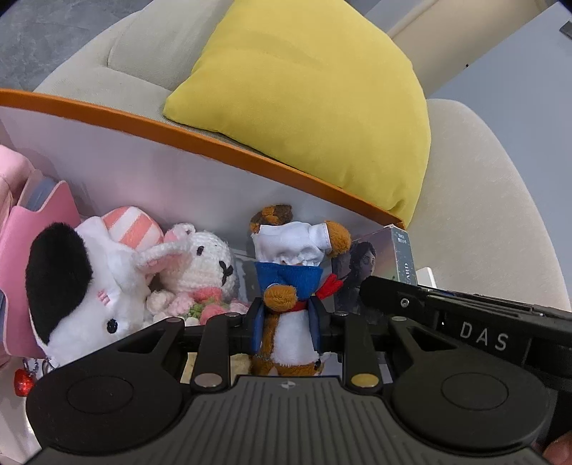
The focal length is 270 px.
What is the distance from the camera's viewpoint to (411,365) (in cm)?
6.5

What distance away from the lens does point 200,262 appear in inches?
6.40

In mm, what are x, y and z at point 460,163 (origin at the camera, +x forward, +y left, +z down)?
(408, -322, -143)

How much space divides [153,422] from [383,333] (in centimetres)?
8.0

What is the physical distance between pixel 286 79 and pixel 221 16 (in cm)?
20.1

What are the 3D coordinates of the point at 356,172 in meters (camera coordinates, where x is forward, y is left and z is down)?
(0.326, -0.087, -0.086)

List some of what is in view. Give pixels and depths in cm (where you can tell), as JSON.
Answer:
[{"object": "black ear", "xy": [79, 286], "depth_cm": 9.6}, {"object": "small brown-and-white plush toy", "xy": [290, 286], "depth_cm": 13.3}, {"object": "crocheted white bunny", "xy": [204, 265], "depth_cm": 16.3}, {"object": "beige sofa", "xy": [493, 215], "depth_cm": 34.5}, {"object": "red heart charm", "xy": [23, 382]}, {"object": "orange box", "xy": [229, 152], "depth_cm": 14.5}]

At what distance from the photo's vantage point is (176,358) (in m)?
0.077

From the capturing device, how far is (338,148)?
0.301m

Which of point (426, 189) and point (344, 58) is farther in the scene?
point (426, 189)

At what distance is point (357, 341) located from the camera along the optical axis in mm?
81

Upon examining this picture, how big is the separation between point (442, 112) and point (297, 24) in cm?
40.0

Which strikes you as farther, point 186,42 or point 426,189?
point 426,189

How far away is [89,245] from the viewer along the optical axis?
114 millimetres

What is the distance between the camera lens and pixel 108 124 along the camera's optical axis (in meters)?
0.112

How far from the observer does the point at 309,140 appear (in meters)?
0.289

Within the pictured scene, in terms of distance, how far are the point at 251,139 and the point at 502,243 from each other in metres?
0.404
